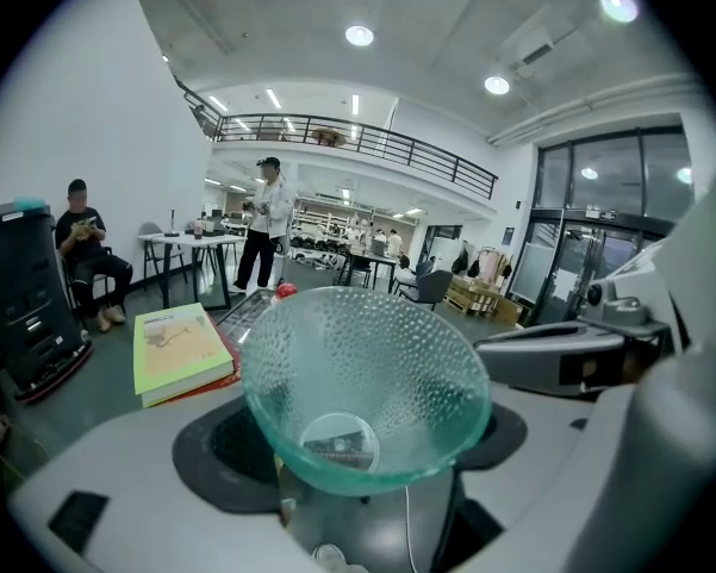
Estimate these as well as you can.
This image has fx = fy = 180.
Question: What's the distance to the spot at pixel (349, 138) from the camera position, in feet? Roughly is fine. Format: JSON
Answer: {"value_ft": 12}

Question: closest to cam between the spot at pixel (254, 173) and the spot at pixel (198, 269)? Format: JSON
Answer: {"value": "spot at pixel (198, 269)"}

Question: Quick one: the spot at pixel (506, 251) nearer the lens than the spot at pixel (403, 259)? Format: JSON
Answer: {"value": true}

